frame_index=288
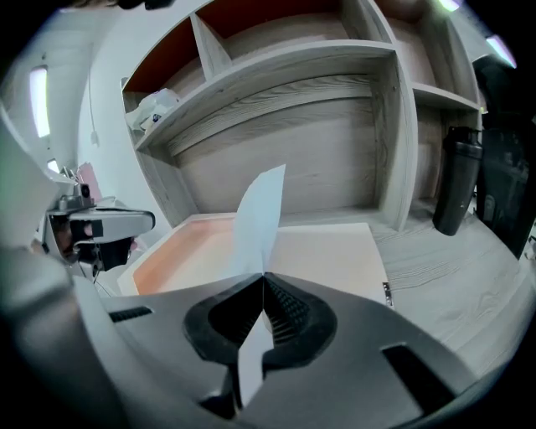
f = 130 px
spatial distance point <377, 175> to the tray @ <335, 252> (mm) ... 231
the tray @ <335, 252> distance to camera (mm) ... 213
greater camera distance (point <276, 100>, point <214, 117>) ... point <214, 117>
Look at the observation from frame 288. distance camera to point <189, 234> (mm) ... 372
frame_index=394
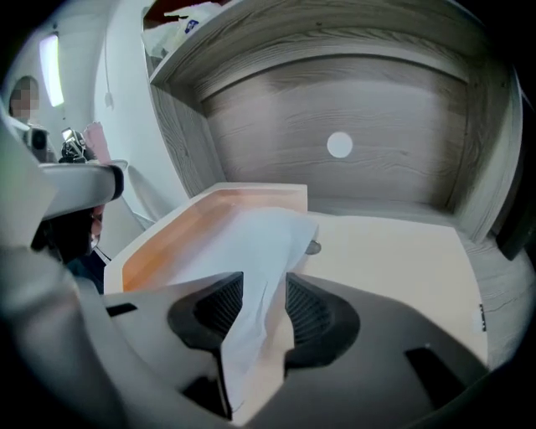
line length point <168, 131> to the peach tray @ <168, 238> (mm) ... 223
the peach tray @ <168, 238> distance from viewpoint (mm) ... 195
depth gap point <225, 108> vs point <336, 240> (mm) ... 68
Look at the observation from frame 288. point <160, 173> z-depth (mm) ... 330
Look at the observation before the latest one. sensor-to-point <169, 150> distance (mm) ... 355
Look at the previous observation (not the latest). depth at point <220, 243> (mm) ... 327
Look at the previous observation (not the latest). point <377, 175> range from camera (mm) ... 255
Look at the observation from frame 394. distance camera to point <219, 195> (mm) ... 280
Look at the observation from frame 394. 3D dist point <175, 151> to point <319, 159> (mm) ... 312
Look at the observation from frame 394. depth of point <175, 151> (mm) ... 223
